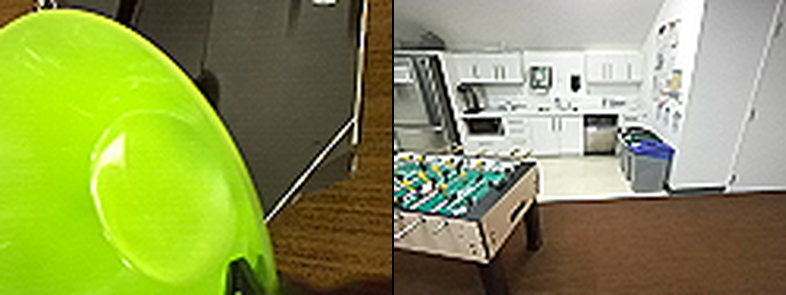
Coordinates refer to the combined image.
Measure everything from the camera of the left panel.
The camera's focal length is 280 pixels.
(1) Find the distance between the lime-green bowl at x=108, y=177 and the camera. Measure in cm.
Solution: ~17.6 cm.
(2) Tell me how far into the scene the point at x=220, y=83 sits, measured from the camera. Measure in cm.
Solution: ~43.8 cm.
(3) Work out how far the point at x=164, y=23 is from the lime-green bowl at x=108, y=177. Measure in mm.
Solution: ~443 mm.
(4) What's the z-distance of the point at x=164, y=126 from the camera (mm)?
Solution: ~160 mm.
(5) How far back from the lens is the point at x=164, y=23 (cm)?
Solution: ~54.0 cm.
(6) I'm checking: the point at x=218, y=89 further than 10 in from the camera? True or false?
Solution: True.
